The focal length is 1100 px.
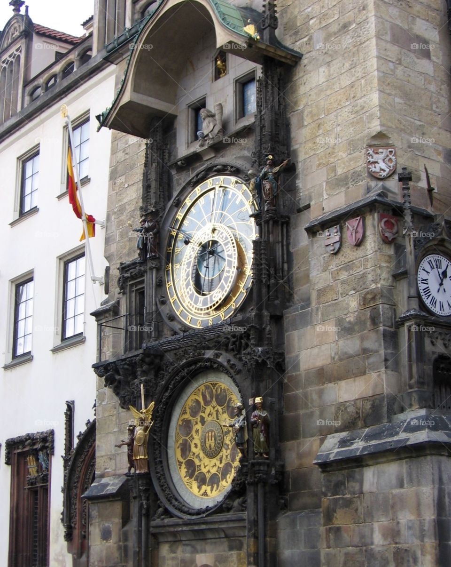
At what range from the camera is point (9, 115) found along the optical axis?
1022 inches

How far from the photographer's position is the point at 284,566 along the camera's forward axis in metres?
13.8

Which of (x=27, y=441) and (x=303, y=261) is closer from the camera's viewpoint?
(x=303, y=261)

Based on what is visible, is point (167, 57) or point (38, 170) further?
point (38, 170)

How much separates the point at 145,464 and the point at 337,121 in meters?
5.64

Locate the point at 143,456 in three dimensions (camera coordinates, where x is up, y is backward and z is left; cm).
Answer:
(-252, -1603, 119)

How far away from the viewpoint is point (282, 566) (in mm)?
13789

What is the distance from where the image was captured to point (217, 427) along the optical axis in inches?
605

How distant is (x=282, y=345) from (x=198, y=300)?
198cm

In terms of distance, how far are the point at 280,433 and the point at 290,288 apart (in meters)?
1.96

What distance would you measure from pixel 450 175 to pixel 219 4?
4.21 m

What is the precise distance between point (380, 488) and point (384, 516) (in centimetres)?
33

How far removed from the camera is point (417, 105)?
1462 centimetres

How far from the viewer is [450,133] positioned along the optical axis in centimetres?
1498

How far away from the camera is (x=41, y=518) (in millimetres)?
21266

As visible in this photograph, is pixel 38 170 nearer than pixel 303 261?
No

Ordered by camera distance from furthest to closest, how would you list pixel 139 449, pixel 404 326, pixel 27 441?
pixel 27 441 > pixel 139 449 > pixel 404 326

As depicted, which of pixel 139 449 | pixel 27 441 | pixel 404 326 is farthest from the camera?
pixel 27 441

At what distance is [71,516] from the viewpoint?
783 inches

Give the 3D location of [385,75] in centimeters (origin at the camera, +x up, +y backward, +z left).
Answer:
(270, -1435, -209)

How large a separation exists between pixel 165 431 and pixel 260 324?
262 cm

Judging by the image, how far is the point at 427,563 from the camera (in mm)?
11727

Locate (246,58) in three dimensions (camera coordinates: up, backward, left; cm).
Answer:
(320, -1567, -30)
